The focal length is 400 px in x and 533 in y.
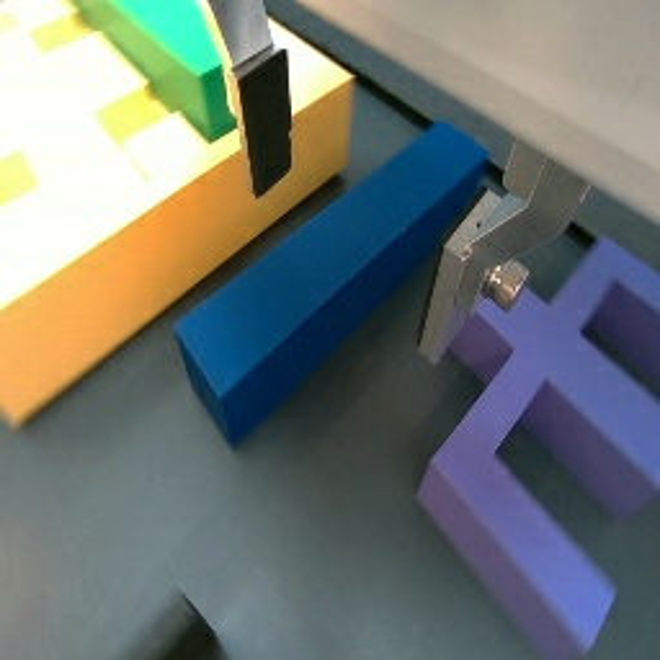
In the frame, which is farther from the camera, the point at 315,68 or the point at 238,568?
the point at 315,68

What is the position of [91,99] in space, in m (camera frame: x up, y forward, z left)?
(0.101, 0.234, 0.136)

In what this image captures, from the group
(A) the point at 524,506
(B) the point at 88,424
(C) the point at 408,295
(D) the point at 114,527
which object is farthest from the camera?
(C) the point at 408,295

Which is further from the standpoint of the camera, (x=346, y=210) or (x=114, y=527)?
(x=346, y=210)

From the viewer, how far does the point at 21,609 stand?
0.514 feet

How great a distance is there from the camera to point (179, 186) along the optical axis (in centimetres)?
19.6

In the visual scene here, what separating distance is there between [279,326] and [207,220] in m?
0.072

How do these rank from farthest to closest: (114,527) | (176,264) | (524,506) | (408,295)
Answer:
(408,295)
(176,264)
(114,527)
(524,506)

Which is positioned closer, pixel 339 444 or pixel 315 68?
pixel 339 444

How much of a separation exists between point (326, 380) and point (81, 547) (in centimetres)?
12.2

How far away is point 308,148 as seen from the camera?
0.819ft

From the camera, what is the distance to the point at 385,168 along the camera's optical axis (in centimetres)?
23.5

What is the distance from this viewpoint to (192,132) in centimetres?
21.7

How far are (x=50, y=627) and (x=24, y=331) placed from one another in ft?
0.297

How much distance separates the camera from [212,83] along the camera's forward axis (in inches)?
7.90

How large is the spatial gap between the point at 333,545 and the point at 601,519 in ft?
0.401

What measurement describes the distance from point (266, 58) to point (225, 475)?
0.134 meters

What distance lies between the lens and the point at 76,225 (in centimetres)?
18.1

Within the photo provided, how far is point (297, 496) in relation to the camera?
0.594 feet

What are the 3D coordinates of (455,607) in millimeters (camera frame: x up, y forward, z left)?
(-84, 162, -54)

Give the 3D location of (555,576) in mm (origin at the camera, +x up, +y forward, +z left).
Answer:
(-65, 140, -82)

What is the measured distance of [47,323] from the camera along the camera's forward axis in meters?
0.177

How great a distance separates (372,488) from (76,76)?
25.2 cm
